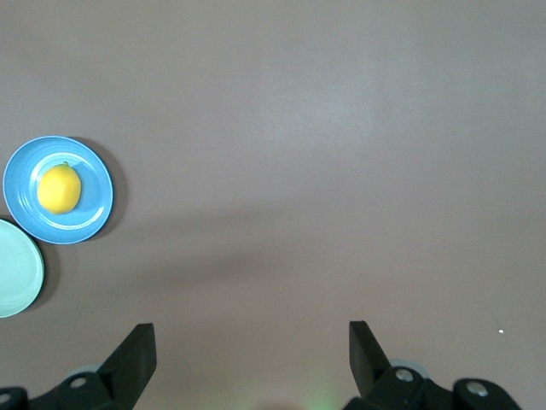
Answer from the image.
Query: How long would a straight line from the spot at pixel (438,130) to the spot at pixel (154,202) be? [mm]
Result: 542 mm
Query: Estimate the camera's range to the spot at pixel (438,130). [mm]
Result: 598 mm
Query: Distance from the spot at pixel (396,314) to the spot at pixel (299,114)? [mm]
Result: 434 mm
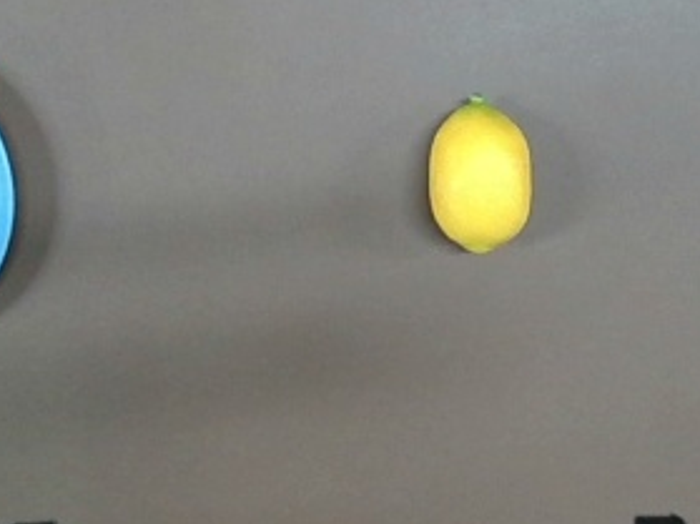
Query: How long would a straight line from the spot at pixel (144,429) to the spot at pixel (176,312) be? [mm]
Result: 85 mm
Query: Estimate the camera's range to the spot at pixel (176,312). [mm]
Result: 647 mm
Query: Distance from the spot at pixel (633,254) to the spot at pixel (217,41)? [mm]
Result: 295 mm
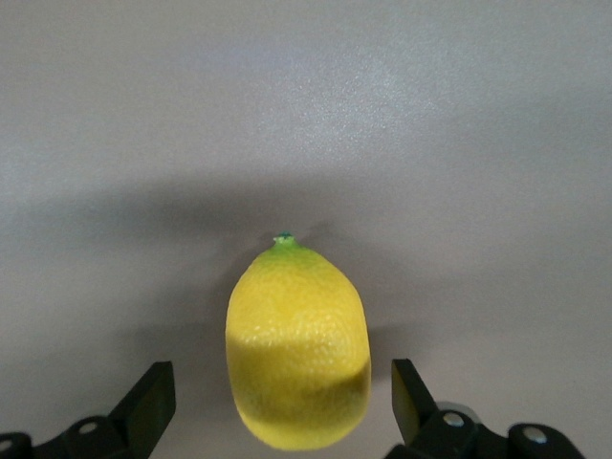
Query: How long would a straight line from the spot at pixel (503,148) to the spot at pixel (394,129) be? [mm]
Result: 53 mm
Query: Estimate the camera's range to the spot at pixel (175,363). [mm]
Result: 188 mm
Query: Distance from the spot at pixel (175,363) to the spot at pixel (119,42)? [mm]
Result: 153 mm
